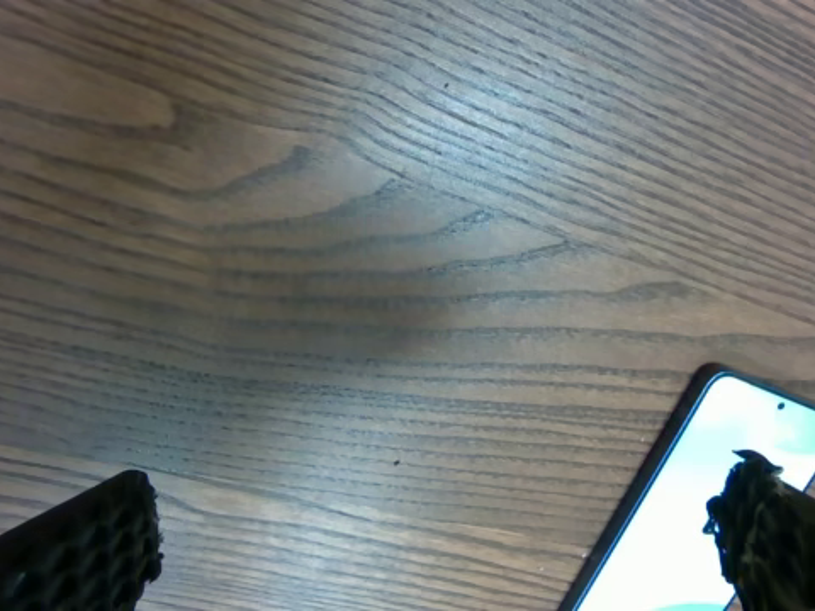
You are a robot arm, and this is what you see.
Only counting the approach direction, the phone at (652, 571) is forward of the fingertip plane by 0.10 m.
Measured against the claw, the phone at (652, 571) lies right.
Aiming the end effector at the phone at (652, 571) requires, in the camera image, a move down.
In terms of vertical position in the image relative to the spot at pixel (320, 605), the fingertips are further up.
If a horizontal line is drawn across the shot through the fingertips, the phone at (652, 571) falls below it.
